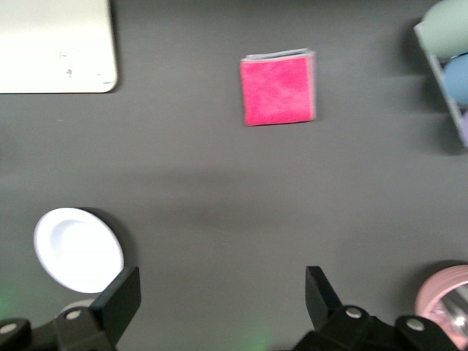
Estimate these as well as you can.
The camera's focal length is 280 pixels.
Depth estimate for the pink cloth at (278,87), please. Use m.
0.493 meters

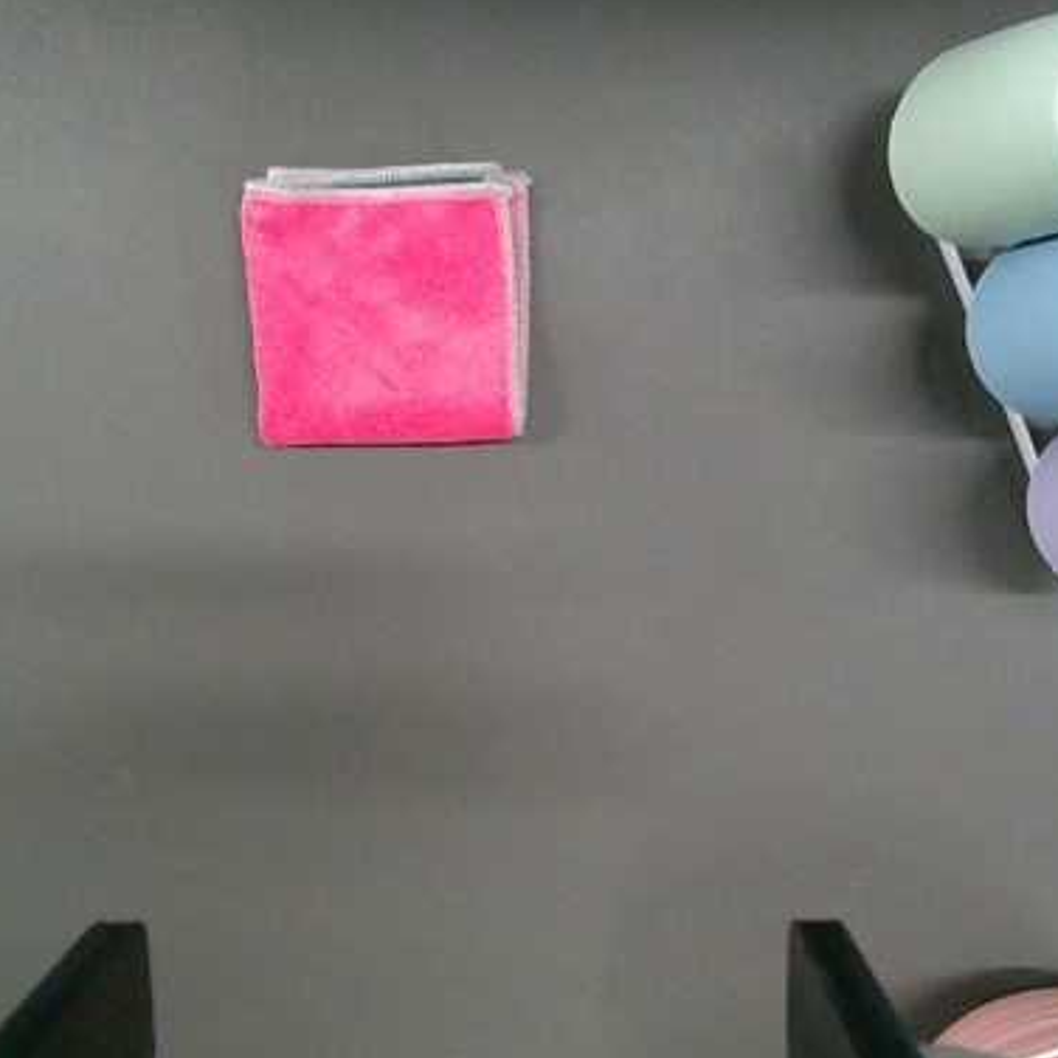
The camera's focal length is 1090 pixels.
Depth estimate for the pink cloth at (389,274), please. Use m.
0.481 meters

